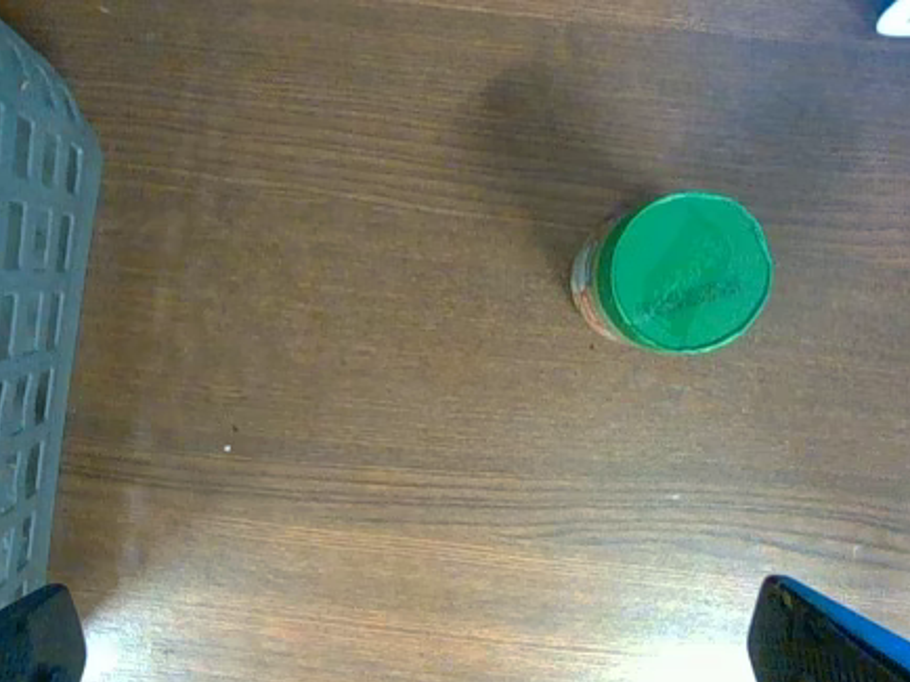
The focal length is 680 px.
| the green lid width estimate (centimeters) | 6.9 |
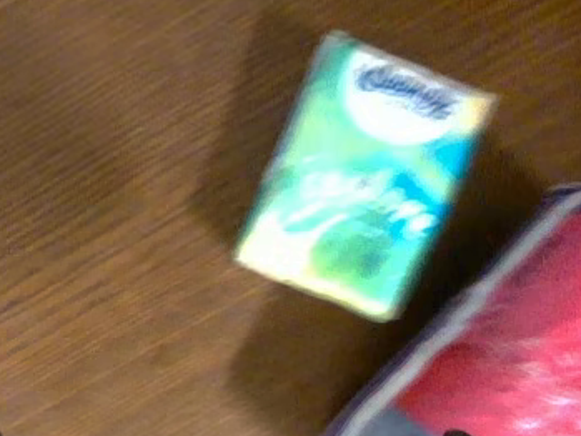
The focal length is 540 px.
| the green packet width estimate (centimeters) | 5.3 |
